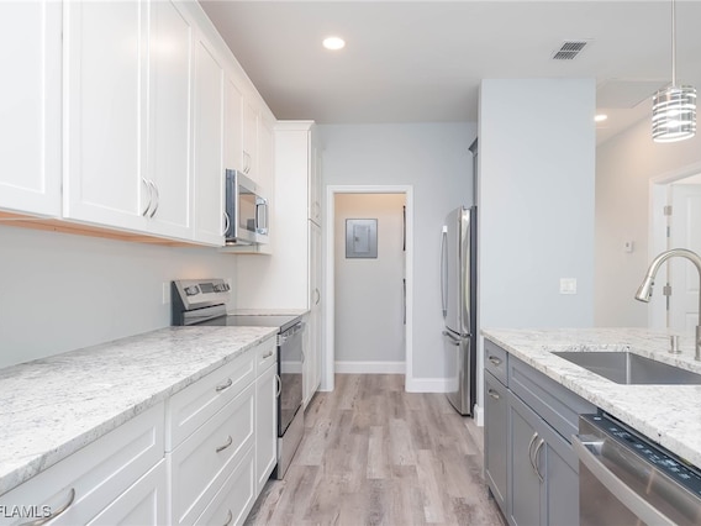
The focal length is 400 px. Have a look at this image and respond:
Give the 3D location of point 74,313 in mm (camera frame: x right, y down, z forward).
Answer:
(-1091, 198, 1608)

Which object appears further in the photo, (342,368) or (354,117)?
(342,368)

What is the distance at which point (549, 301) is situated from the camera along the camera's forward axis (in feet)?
10.3

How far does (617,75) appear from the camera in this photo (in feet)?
10.0

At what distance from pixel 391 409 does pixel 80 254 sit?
2.78 meters

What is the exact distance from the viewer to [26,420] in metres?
0.85

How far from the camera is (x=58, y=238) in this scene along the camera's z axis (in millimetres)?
1540

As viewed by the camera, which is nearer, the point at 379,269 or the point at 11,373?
the point at 11,373

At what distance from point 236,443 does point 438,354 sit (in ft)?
9.05

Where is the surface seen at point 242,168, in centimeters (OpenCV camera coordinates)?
(-70, -62, 262)

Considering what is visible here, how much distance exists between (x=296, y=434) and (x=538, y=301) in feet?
6.86

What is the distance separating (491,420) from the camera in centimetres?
201

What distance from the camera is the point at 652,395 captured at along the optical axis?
3.26 feet

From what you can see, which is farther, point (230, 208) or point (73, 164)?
point (230, 208)

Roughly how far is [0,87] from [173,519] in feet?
4.02

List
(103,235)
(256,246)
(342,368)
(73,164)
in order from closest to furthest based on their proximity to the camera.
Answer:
(73,164), (103,235), (256,246), (342,368)

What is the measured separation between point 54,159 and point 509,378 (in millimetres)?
1855

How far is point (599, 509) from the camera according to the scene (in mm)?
993

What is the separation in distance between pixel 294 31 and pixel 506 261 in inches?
88.2

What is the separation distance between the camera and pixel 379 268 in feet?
16.2

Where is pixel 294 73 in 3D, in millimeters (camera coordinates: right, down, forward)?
(-429, -1456, 3074)

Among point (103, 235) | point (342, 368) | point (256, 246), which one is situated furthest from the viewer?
point (342, 368)

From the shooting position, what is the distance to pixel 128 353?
1.55 m
